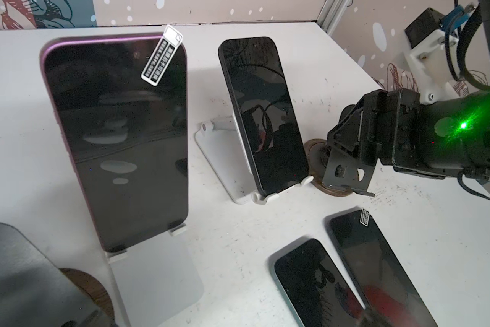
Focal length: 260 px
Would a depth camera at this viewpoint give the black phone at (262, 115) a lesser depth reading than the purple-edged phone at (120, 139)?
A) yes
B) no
B

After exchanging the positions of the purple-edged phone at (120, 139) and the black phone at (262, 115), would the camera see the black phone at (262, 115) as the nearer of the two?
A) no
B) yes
B

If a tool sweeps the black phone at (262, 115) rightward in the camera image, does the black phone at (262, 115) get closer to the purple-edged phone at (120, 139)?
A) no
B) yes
A

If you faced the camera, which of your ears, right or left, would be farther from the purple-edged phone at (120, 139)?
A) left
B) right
A

